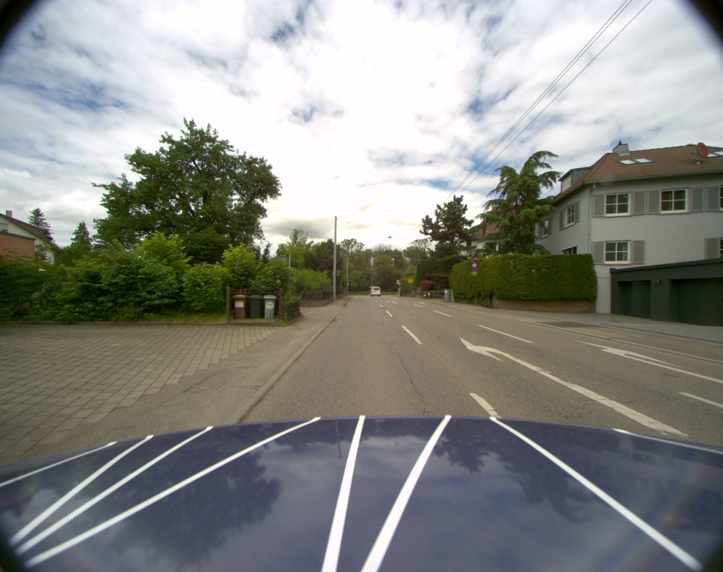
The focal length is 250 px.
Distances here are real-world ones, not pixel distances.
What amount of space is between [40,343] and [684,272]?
2223 centimetres

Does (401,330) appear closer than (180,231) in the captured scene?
Yes

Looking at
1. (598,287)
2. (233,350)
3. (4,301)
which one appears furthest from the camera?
(598,287)

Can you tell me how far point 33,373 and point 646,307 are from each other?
2258 centimetres

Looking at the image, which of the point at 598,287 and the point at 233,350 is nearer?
the point at 233,350

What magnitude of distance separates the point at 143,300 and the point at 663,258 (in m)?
25.5

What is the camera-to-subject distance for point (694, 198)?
1459 centimetres

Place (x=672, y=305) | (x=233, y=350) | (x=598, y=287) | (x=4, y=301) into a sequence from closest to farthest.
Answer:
(x=233, y=350)
(x=4, y=301)
(x=672, y=305)
(x=598, y=287)

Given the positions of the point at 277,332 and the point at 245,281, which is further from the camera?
the point at 245,281

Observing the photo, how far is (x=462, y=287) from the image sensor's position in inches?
878

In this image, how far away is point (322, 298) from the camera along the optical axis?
61.0ft

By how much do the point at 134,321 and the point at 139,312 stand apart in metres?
0.30

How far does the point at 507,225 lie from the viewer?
2018 centimetres

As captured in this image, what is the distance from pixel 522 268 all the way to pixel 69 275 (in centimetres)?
2067

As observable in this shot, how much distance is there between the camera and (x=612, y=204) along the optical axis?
1570cm

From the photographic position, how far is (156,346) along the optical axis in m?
6.34

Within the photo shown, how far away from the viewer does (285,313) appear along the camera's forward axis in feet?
31.6

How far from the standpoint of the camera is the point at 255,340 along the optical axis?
762cm

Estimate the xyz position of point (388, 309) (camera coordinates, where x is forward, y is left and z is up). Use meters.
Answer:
(16.67, -1.65, -1.37)

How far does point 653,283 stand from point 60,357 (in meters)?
21.9

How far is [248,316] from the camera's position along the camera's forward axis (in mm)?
10015

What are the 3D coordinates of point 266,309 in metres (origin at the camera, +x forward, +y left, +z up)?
(9.76, 3.71, -0.80)

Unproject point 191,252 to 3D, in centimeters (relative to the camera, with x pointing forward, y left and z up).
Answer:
(1323, 892, 191)
